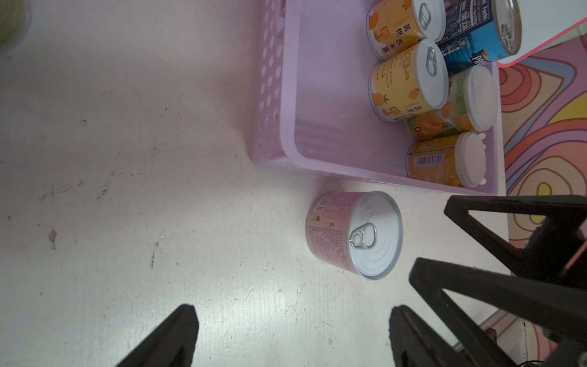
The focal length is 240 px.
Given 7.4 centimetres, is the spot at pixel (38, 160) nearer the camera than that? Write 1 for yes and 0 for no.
0
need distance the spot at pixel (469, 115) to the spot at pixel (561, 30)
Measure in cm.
About 27.5 centimetres
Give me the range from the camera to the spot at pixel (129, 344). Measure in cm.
About 16.1 centimetres
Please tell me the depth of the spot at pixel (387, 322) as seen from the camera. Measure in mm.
About 308 millimetres
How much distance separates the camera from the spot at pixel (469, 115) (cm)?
About 28.5 centimetres
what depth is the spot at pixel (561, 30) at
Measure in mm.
About 376 millimetres
